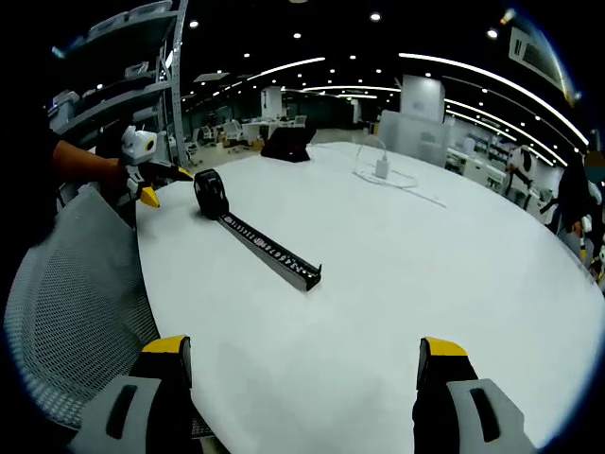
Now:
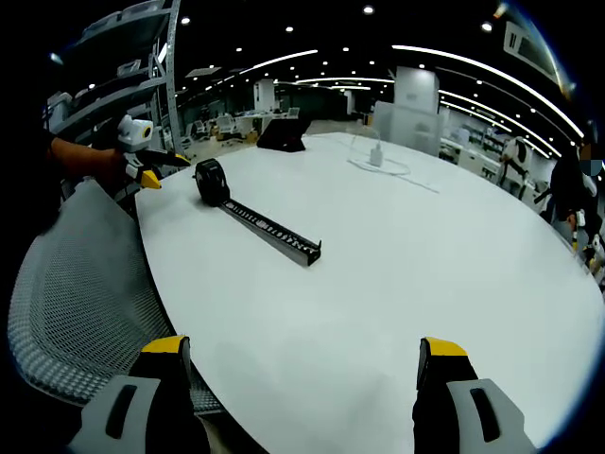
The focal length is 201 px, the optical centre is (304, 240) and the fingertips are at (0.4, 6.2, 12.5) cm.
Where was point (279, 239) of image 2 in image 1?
[277, 260]
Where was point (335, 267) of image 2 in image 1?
[335, 292]
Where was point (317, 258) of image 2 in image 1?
[316, 282]
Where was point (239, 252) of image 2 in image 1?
[235, 272]
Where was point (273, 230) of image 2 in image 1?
[271, 249]
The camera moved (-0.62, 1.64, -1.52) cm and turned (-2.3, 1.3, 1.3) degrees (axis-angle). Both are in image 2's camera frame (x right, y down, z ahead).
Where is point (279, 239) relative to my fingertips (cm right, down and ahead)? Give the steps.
Match in image 1: (277, 260)
Lens distortion: small
With the camera's turn undone = (277, 260) rotated by (2.3, -1.3, -1.3) degrees = (273, 253)
Shift in y = 253 − 239 = 14 px
Pixels from centre = 253 − 240 = 13 px
Depth = (focal length × move down − pixels from centre × move ahead) / shift = (201 × 1.64 − 13 × (-1.52)) / 14 = (329.64 − (-19.76)) / 14 = 349.4 / 14 = 25.0 cm
Right of the camera = (x − centre x) × depth / focal length = (279 − 304) × 25.0 / 201 = -3.1 cm
Down from the camera = (y − centre y) × depth / focal length = (239 − 240) × 25.0 / 201 = -0.1 cm
Offset = (right, down, depth) − fingertips = (-3.1, -0.1, 25.0) − (0.4, 6.2, 12.5) = (-3.5, -6.3, 12.5) cm
Would the fingertips close on that exact spot? no
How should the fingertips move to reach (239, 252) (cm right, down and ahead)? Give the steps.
Match in image 1: (235, 272)
Lens distortion: too large to triangulate
Depth by eye ≈ 25.5 cm
Right of the camera ≈ -8.6 cm
Down from the camera ≈ 1.5 cm
Offset = (right, down, depth) − fingertips = (-8.6, 1.5, 25.5) − (0.4, 6.2, 12.5) = (-9.0, -4.7, 13.0) cm
Would the fingertips close on that exact spot? no
